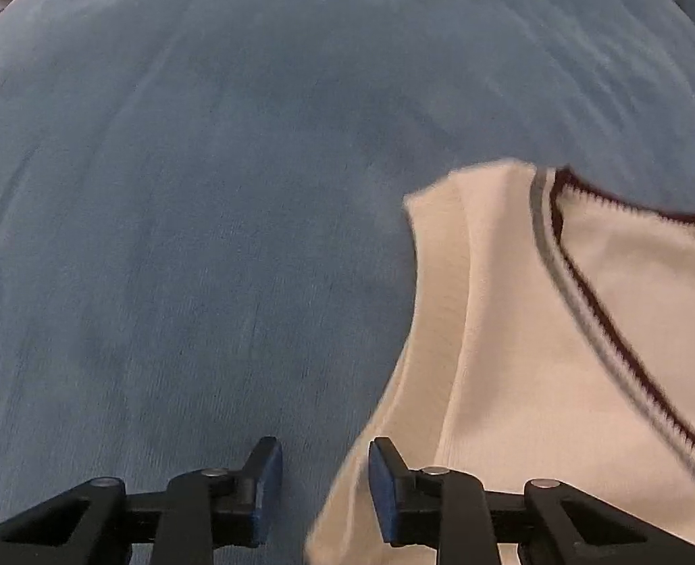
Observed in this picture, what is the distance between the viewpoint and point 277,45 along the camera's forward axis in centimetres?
26.5

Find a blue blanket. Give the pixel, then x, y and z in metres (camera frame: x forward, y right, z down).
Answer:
[167,186], at (0.196, -0.073, -0.040)

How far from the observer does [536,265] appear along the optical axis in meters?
0.218

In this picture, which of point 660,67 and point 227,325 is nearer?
point 227,325

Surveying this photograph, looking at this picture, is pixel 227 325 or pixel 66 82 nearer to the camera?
pixel 227 325

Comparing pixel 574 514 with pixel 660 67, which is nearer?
pixel 574 514

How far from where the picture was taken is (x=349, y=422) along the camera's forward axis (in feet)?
0.551

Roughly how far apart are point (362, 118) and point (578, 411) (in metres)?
0.172

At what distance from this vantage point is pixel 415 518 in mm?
95

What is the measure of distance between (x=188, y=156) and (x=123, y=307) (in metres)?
0.076

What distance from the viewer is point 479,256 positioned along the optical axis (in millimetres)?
208

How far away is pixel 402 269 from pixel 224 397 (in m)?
0.089

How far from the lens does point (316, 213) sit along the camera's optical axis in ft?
0.688

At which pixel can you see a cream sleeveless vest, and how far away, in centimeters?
[585, 374], 19.6 centimeters

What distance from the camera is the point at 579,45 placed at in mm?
399

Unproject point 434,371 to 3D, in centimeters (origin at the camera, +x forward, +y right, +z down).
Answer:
(18.0, 3.2, 3.2)

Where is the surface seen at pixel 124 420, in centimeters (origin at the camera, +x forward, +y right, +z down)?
(14.7, -7.1, 4.3)

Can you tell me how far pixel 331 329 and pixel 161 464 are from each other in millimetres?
77

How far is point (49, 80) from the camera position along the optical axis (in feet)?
0.702
